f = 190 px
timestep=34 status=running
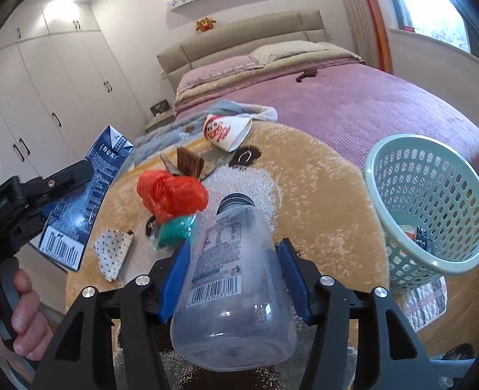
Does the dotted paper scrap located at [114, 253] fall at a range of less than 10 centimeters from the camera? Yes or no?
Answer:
No
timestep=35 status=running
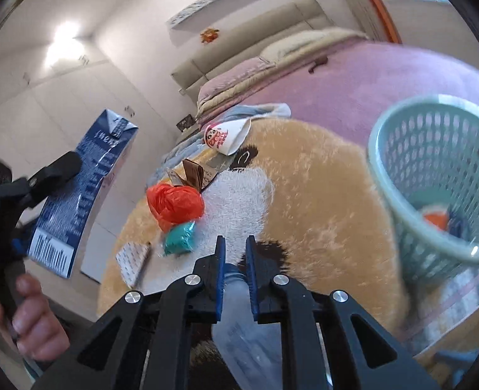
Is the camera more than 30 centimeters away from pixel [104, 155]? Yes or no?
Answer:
No
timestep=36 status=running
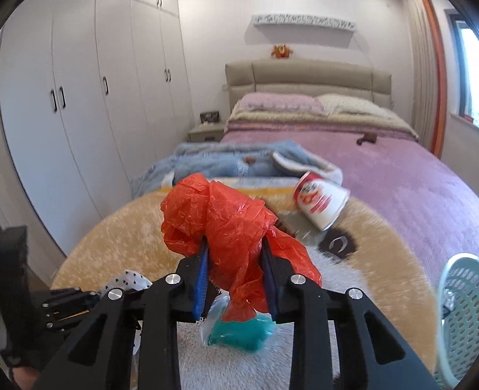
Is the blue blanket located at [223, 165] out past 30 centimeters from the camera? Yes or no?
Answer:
Yes
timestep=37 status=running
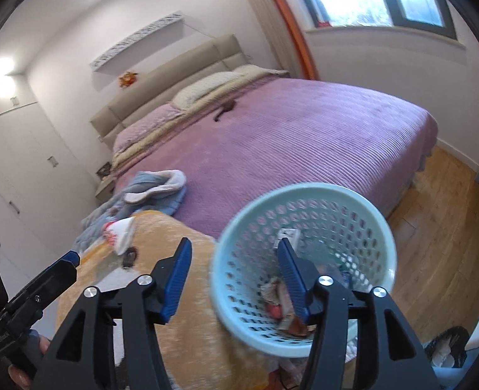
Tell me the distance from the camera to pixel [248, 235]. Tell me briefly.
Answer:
34.2 centimeters from the camera.
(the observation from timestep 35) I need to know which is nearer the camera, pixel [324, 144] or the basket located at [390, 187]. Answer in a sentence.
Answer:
That would be the basket located at [390, 187].
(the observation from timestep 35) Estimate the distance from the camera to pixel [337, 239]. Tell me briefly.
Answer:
14.3 centimeters or so.
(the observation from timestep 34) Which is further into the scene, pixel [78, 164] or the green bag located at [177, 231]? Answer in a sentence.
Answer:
The green bag located at [177, 231] is farther.
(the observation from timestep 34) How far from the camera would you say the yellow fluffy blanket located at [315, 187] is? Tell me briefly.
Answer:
22.3 centimeters or so.
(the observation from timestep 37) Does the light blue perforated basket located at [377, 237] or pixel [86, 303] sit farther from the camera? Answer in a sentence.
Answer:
That would be the light blue perforated basket located at [377, 237].
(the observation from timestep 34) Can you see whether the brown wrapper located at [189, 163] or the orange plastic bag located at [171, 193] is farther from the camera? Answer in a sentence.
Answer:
The brown wrapper sits farther back.
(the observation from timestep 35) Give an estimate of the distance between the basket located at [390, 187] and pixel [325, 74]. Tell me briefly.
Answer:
Roughly 106.6 centimeters in a straight line.
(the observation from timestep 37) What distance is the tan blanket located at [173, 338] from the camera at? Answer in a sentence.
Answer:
That's 19.7 centimeters.
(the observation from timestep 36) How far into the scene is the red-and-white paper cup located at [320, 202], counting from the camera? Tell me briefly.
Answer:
Approximately 24.8 centimeters.
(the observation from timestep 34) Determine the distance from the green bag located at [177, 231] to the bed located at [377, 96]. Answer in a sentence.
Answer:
I'd say 107.2 centimeters.
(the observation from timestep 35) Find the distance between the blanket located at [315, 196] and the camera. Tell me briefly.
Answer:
About 18.3 centimeters.
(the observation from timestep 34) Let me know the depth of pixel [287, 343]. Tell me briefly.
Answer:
6.5 centimeters from the camera.
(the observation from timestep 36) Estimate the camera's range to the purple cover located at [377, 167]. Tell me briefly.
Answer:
77.8 centimeters.
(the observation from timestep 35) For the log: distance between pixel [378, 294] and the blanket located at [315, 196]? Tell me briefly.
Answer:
Around 11.2 centimeters.
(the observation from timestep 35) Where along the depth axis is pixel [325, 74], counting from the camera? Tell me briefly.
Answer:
88.3 centimeters.
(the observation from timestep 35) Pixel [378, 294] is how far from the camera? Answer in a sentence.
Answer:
It's roughly 9.8 centimeters from the lens.
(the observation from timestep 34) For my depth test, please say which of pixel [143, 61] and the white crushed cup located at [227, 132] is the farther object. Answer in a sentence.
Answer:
Pixel [143, 61] is more distant.
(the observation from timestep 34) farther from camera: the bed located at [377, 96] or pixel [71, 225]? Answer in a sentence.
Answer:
It's the bed located at [377, 96].
